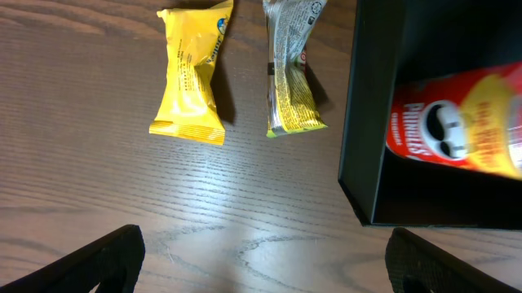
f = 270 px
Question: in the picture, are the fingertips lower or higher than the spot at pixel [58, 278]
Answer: higher

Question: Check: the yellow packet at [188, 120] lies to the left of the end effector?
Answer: yes

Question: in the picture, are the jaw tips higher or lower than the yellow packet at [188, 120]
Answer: lower

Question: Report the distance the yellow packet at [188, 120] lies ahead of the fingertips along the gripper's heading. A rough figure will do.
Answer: 14 cm

